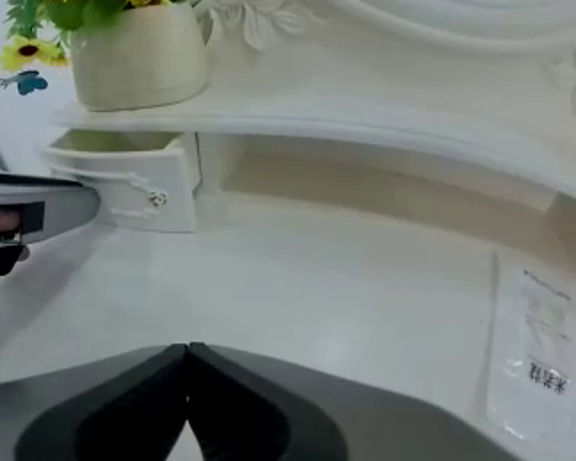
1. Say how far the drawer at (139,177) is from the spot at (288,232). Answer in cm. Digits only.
12.7
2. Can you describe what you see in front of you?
I see a white desk with a small open drawer on the left, a raised shelf holding a pot of flowers, and a clear packet with dark printing lying on the right.
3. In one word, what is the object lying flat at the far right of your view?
Packet
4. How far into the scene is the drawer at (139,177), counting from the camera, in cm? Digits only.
16.8
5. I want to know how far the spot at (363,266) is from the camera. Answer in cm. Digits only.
21.2
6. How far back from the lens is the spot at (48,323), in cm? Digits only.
13.2
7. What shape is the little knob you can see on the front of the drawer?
The knob is round.
